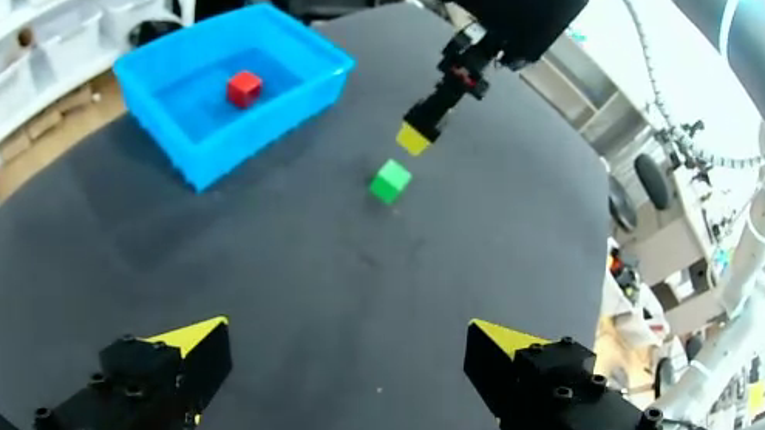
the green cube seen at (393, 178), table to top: 3 centimetres.
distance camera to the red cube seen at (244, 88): 34 centimetres.
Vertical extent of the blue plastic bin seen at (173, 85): 7 centimetres.
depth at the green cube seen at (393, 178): 34 centimetres.
